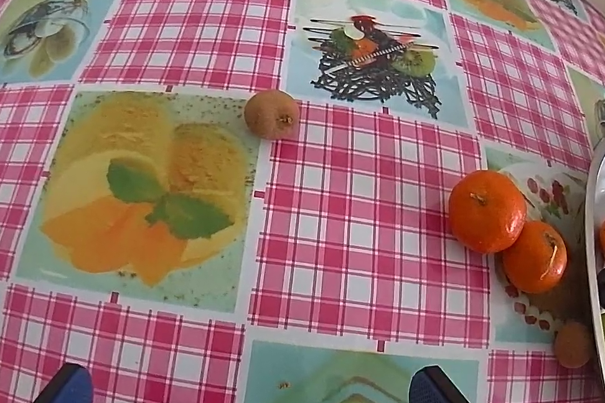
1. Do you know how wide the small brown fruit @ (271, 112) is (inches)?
1.0 in
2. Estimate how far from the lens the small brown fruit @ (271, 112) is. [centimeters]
17.0 cm
